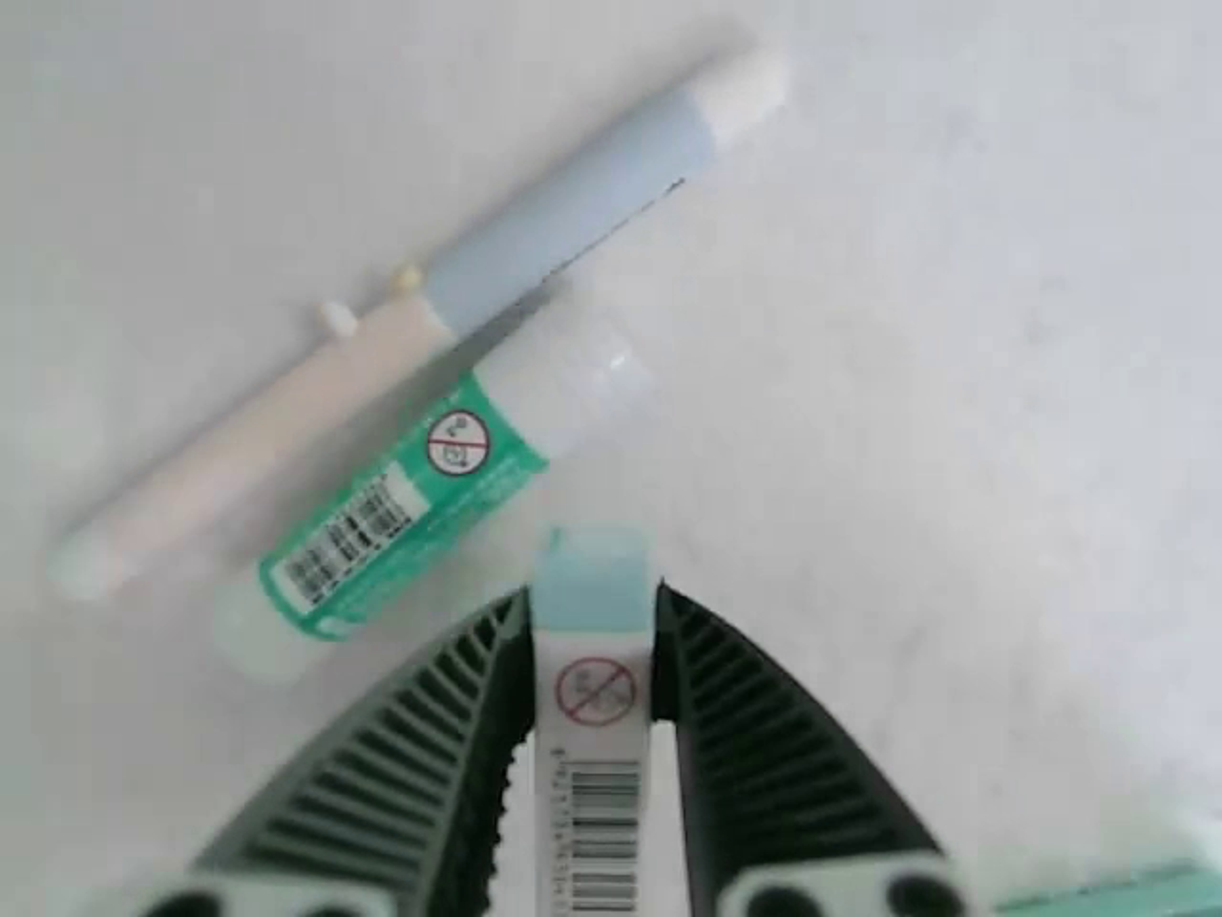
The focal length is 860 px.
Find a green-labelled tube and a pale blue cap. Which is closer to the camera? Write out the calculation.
Green-labelled tube: at (411, 501), depth ≈ 13.9 cm
Pale blue cap: at (592, 589), depth ≈ 11.7 cm
Depths: 11.7 < 13.9
Closer: pale blue cap
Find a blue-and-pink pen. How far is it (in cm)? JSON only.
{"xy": [545, 218], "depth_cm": 13.9}
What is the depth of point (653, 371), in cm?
15.2
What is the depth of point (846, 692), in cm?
17.3
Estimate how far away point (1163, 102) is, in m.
0.144
